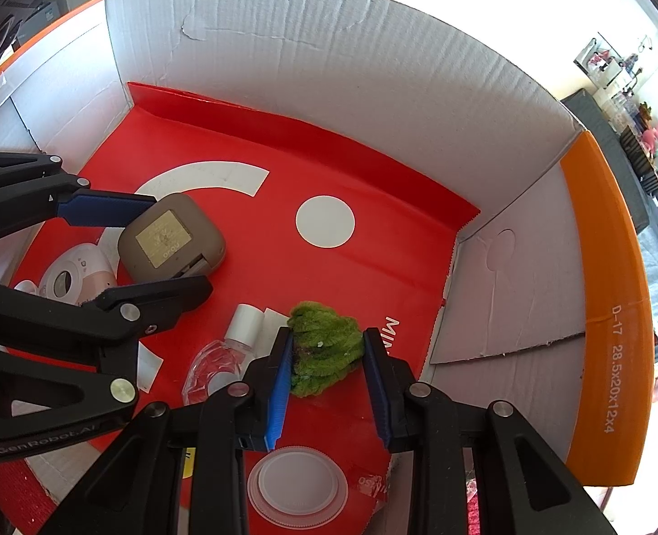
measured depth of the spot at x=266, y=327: 0.115 meters
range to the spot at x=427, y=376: 0.121 meters
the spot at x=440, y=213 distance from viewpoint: 0.149 meters
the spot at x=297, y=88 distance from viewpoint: 0.123 meters
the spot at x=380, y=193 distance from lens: 0.151 meters
